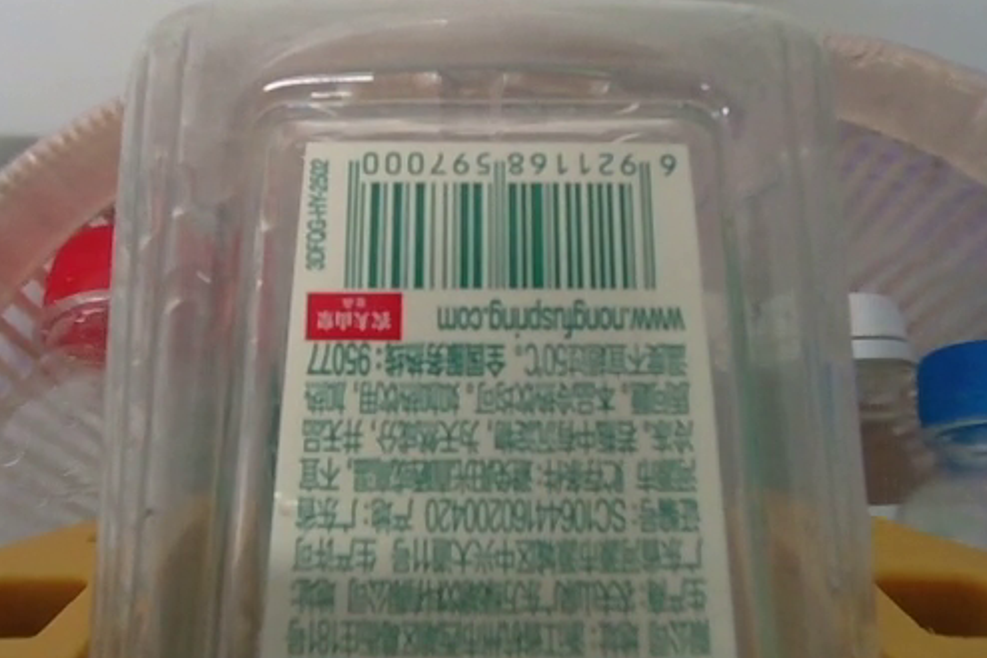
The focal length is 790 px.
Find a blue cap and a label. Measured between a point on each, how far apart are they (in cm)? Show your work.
Blue cap: at (980, 379), depth ≈ 16.8 cm
Label: at (500, 545), depth ≈ 6.0 cm
Offset in the image plane ≈ 10.7 cm
Depth offset = 16.8 − 6.0 = 10.8 cm
Straight-line distance = √(offset in the image plane² + depth offset²) = √(10.7² + 10.8²) = 15.2 cm
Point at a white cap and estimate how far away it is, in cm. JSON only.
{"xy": [878, 325], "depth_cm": 19.2}
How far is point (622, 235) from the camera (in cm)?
6.7
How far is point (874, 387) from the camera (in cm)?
19.1
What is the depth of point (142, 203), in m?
0.065
